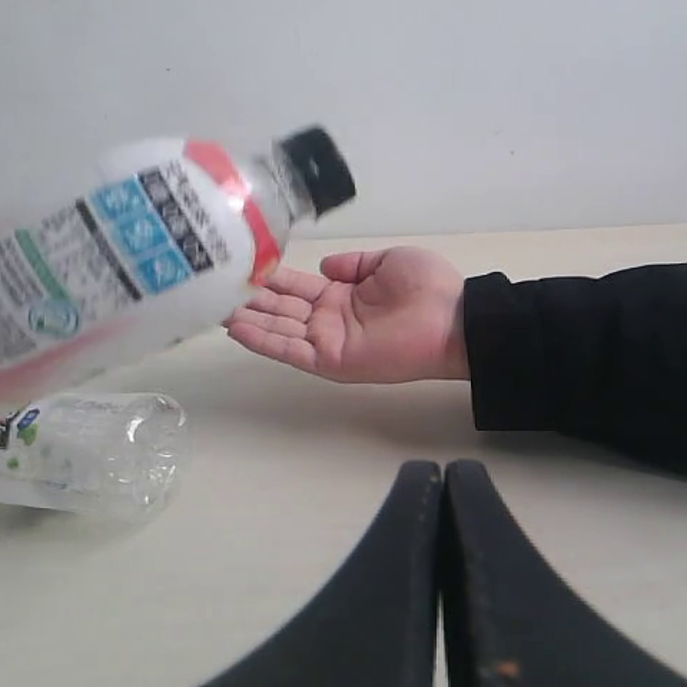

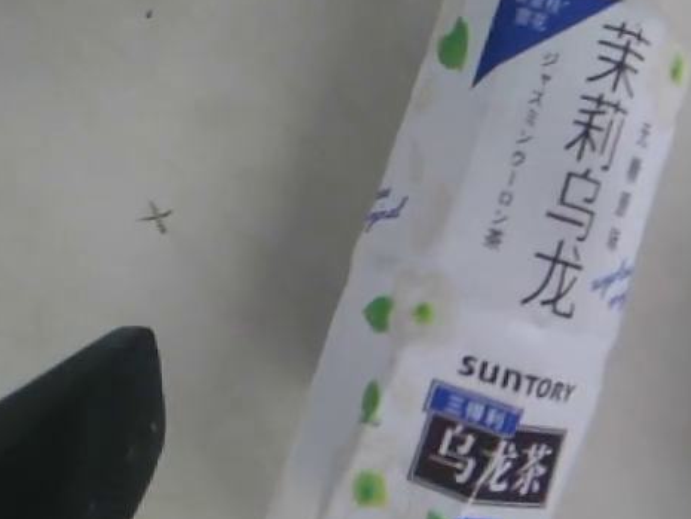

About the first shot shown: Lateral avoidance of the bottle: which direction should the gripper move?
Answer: Right
